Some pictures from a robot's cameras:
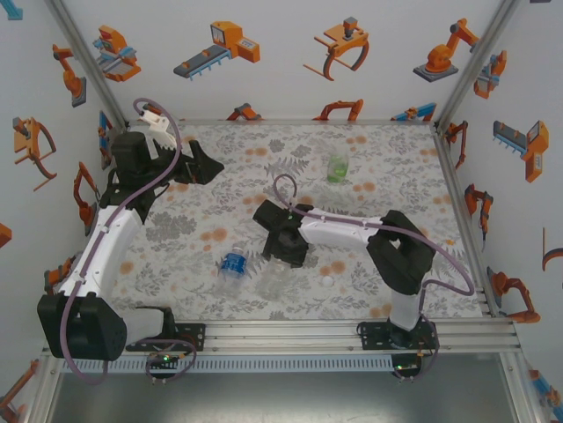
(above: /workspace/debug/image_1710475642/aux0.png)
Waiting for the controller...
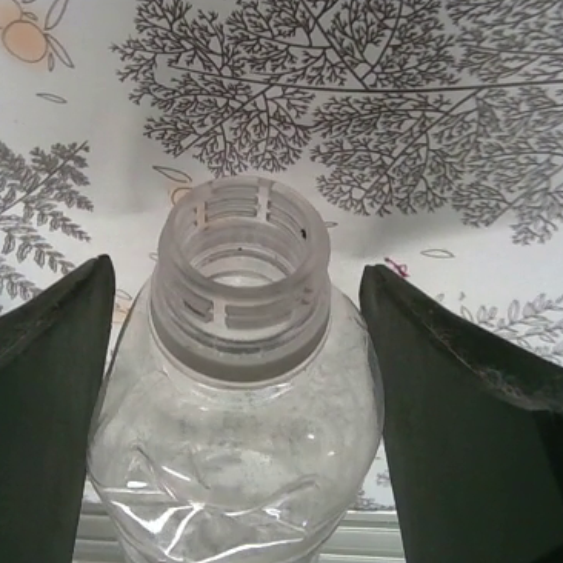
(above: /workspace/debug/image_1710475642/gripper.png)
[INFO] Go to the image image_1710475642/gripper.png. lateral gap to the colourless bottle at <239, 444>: 0.1 centimetres right
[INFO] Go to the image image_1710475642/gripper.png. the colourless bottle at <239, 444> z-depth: 11.6 centimetres
